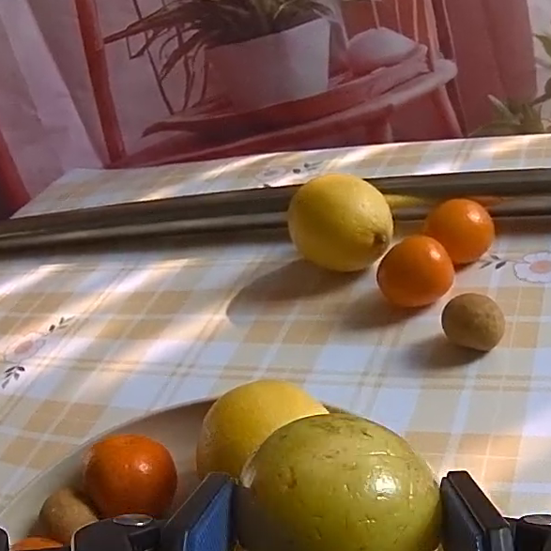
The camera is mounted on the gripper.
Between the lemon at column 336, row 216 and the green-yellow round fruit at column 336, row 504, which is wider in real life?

the lemon

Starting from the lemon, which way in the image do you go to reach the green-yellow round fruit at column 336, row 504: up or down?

down

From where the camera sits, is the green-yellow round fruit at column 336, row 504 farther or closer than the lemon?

closer

